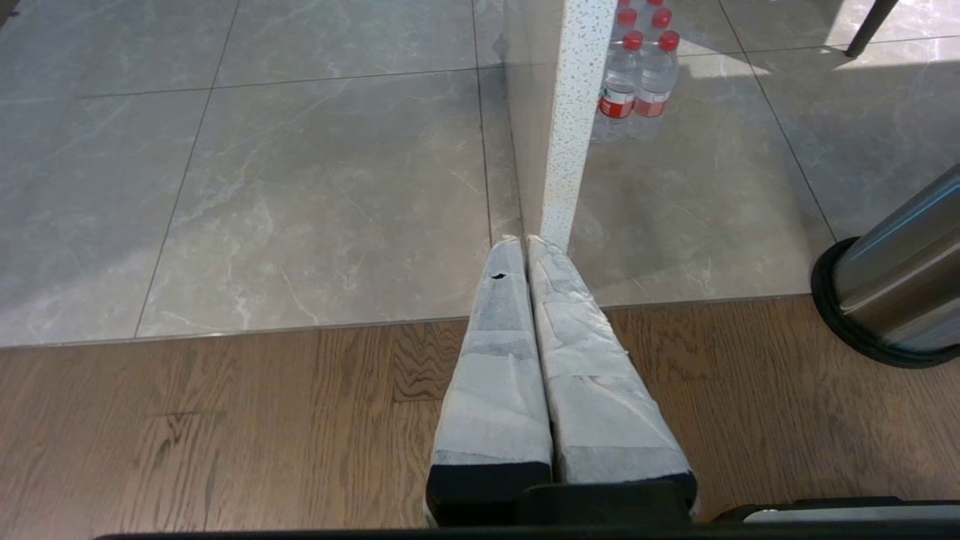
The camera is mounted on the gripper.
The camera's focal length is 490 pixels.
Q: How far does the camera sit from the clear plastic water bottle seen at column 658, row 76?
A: That's 858 mm.
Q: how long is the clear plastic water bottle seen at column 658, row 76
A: around 205 mm
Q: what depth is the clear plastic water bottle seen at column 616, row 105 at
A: Its depth is about 905 mm.
